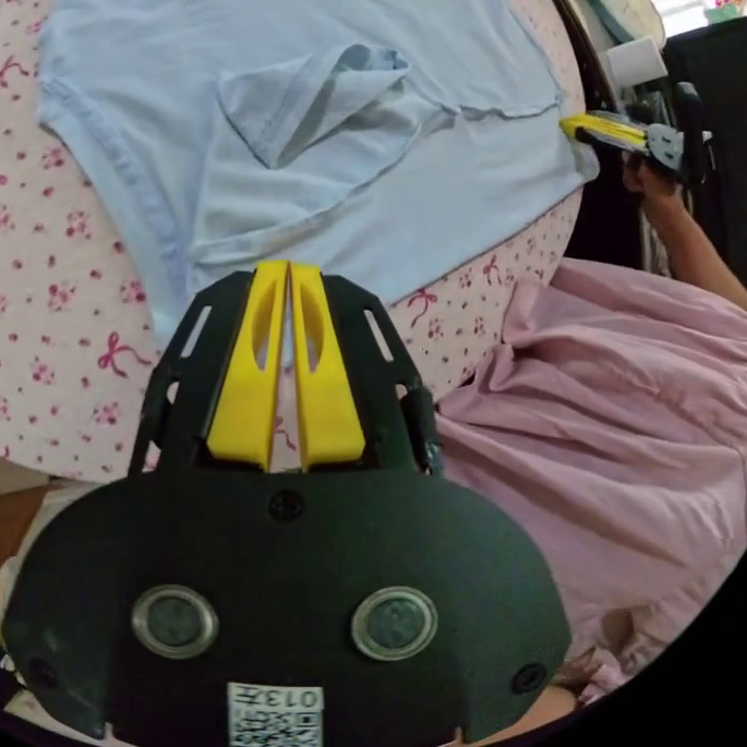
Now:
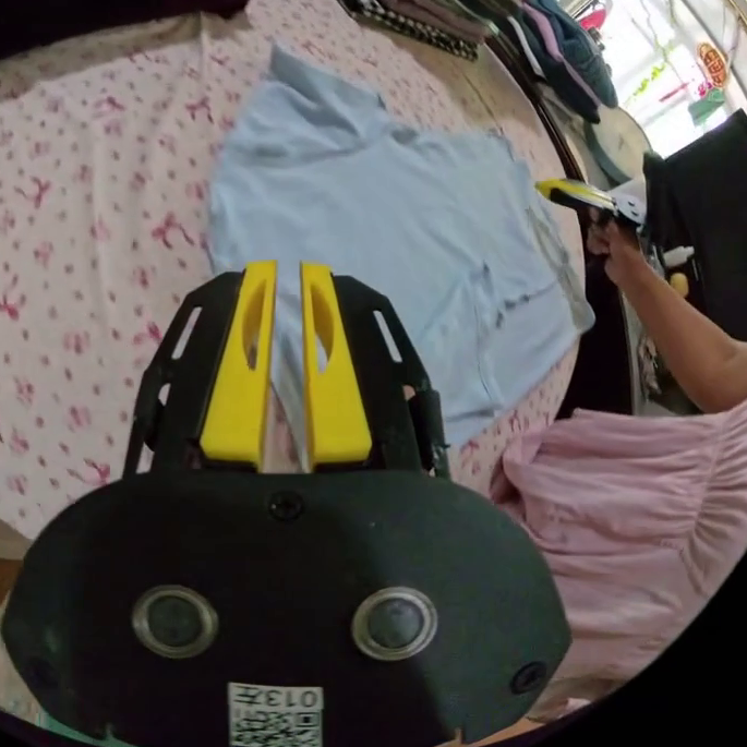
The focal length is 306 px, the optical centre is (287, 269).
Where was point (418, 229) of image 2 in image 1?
[320, 14]
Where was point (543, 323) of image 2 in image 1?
[528, 155]
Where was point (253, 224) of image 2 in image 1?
[89, 36]
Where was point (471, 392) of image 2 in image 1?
[418, 220]
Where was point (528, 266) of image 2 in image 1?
[501, 79]
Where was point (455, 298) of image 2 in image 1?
[382, 94]
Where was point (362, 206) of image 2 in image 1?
out of view
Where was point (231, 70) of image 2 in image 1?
out of view
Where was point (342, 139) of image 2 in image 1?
out of view
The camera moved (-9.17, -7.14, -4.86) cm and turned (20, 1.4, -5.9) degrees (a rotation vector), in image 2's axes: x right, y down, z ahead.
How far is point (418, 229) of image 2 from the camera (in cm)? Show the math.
In image 1: (320, 14)
Lens distortion: too large to triangulate
Depth: about 28.0 cm
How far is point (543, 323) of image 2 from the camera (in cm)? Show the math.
In image 1: (528, 155)
Lens distortion: too large to triangulate
Depth: about 32.0 cm
